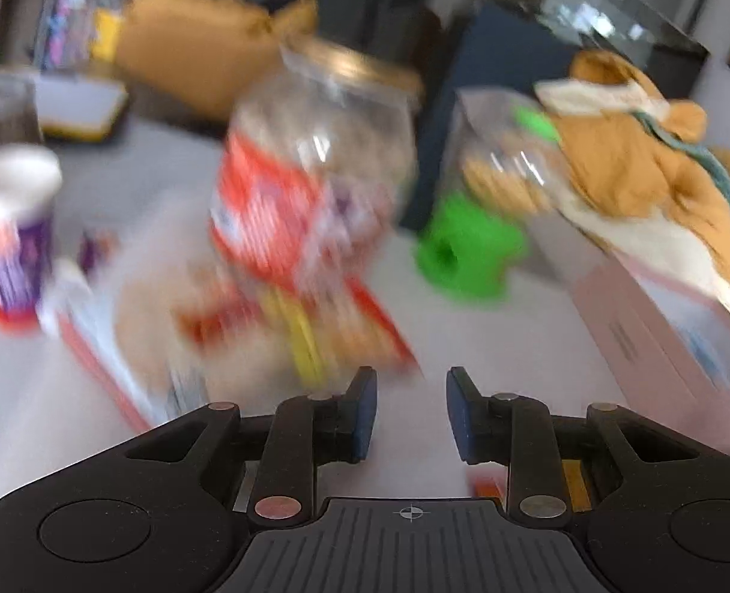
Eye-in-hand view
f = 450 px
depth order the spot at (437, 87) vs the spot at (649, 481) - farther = The spot at (437, 87).
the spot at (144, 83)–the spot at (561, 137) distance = 1.362 m.
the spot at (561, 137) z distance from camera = 0.965 m.
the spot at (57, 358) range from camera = 0.172 m.
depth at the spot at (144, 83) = 1.327 m.
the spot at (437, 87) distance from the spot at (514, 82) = 0.271 m.
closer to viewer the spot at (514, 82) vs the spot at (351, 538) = The spot at (351, 538).
